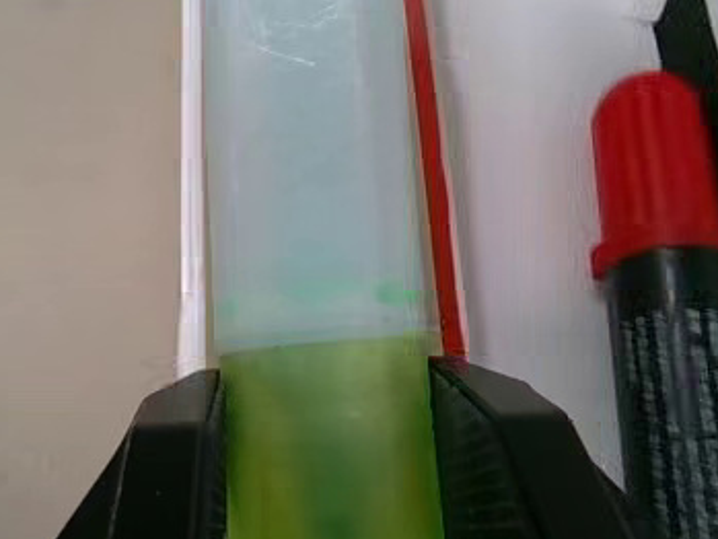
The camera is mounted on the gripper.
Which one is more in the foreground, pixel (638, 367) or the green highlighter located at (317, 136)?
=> the green highlighter located at (317, 136)
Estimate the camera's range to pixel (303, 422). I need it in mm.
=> 92 millimetres
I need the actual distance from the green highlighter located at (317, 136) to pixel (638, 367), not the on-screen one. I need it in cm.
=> 6.7 centimetres
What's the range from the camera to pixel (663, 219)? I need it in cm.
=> 13.7 centimetres
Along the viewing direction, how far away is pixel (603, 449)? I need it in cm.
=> 13.9 centimetres
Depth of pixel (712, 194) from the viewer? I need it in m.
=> 0.139 metres
